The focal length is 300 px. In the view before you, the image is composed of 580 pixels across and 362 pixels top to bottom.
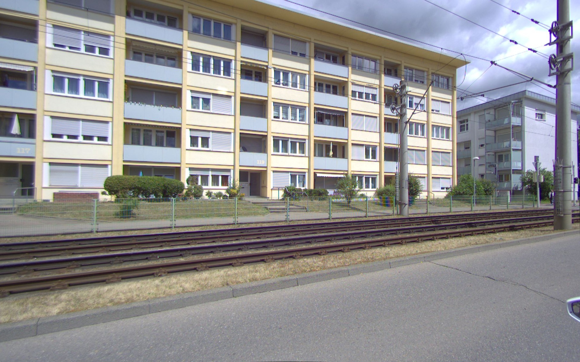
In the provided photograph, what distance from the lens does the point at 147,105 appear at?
19443 mm

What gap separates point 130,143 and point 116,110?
211 cm

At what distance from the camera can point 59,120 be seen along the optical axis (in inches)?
698

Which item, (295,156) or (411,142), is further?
(411,142)

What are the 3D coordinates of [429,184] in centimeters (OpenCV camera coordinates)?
(1413, 15, 3055)

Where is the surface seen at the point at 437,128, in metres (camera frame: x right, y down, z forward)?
(15.45, -5.56, 31.58)

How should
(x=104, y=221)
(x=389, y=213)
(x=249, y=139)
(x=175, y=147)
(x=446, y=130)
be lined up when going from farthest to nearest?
(x=446, y=130)
(x=249, y=139)
(x=175, y=147)
(x=389, y=213)
(x=104, y=221)

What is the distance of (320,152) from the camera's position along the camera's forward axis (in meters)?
26.6

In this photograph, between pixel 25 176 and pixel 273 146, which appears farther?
pixel 273 146

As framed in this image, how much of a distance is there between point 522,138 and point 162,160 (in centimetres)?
4424

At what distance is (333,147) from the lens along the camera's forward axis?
2787 cm

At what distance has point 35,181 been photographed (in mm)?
16950

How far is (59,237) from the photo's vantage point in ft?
27.9

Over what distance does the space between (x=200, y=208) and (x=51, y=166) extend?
9981 mm

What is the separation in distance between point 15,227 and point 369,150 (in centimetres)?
2464

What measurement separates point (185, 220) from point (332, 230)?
5762 mm

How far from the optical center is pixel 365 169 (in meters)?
27.2

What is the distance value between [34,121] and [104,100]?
3710 millimetres

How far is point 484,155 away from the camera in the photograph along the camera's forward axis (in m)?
42.8

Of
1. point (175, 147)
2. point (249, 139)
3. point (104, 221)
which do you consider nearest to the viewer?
point (104, 221)

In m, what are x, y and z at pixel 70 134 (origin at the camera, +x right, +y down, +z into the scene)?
(-13.70, -2.89, 18.38)

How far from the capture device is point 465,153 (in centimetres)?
4788
